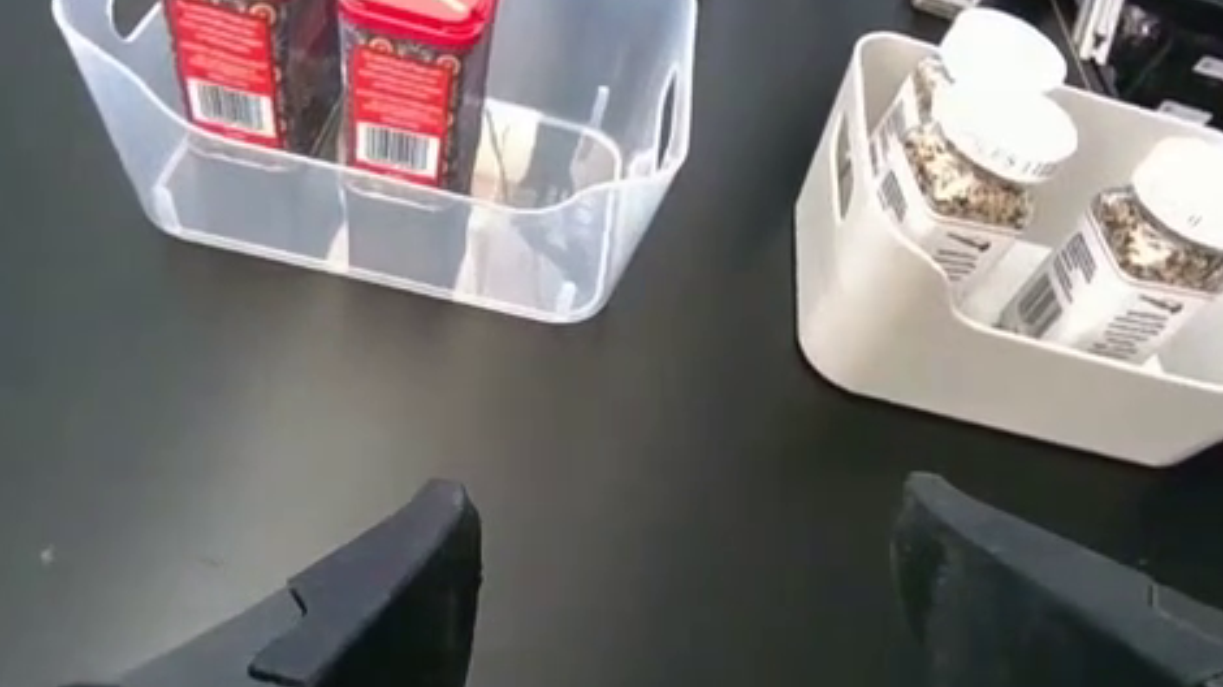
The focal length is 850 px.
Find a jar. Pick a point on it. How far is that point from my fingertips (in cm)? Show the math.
Where the fingertips would meet: at (684, 522), depth ≈ 11.0 cm
Jar: at (1138, 271), depth ≈ 30.3 cm
Ahead = object depth - fingertip depth = 30.3 - 11.0 = 19.3 cm
Right of the fingertips ≈ 18.3 cm
Down from the fingertips ≈ -5.7 cm
Total distance = √(ahead² + right² + down²) = √(19.3² + 18.3² + (-5.7)²) = 27.2 cm
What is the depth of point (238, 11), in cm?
27.7
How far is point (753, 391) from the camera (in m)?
0.331
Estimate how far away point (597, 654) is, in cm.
25.5
